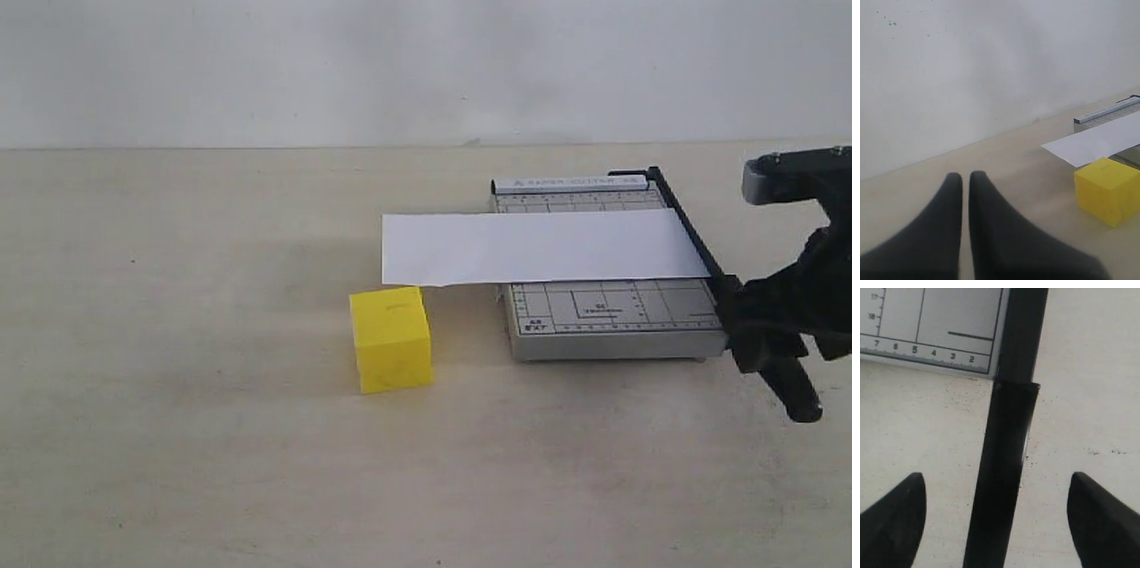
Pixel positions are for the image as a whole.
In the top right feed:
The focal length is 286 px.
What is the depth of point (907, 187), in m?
0.591
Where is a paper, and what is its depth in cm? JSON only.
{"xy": [1106, 137], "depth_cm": 51.4}
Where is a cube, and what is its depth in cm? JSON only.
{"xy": [1108, 189], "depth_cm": 36.1}
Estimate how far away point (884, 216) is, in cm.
51.2
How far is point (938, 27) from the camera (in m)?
0.616
